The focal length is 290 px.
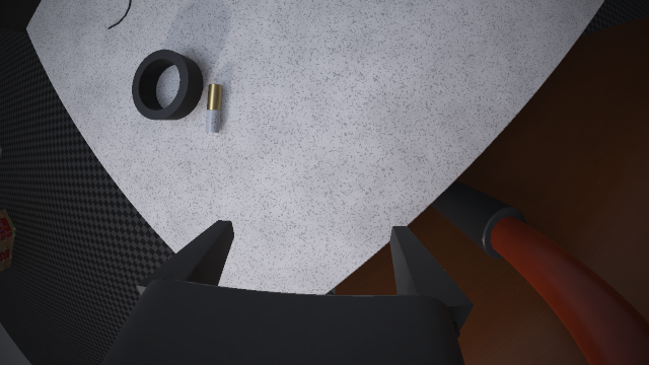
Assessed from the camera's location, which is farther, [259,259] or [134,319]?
[259,259]

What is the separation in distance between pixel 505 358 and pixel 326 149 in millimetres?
387

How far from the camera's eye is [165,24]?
1.223ft

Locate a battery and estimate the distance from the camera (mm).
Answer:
[213, 108], 377 mm

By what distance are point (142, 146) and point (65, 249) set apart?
5.583 feet

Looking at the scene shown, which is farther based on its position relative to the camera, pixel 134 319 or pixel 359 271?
pixel 359 271

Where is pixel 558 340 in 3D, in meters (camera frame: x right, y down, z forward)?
(0.287, 0.193, 0.231)

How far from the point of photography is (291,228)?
42.5 centimetres

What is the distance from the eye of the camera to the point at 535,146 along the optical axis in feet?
1.883

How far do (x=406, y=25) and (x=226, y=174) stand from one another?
1.135ft

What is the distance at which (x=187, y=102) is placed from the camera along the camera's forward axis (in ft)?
1.193

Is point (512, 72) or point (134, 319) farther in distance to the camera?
point (512, 72)

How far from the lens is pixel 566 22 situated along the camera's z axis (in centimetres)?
33.6

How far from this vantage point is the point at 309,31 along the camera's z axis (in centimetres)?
37.1

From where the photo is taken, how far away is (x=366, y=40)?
1.213 ft

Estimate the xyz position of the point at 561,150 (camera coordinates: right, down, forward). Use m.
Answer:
(0.519, -0.070, 0.476)

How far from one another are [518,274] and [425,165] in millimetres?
241

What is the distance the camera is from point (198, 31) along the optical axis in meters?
0.375
